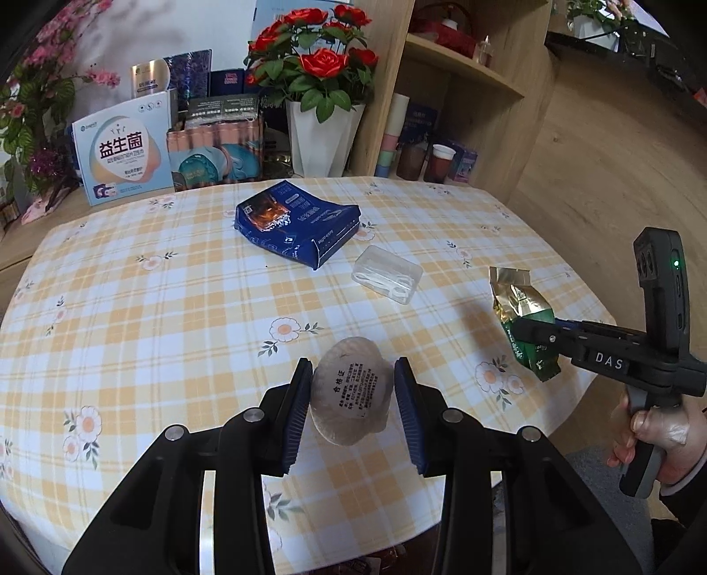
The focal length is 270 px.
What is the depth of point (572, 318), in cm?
37.5
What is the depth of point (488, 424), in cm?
22.7
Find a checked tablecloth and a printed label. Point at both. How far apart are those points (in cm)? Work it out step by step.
Checked tablecloth: at (155, 310), depth ~ 24.9 cm
Printed label: at (351, 394), depth ~ 11.4 cm
Offset in the image plane ~ 22.3 cm
Depth offset = 24.9 - 11.4 = 13.5 cm
Total distance = sqrt(offset in the image plane**2 + depth offset**2) = sqrt(22.3**2 + 13.5**2) = 26.1 cm
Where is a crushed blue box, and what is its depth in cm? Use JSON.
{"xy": [296, 221], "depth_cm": 38.0}
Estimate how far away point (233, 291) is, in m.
0.291
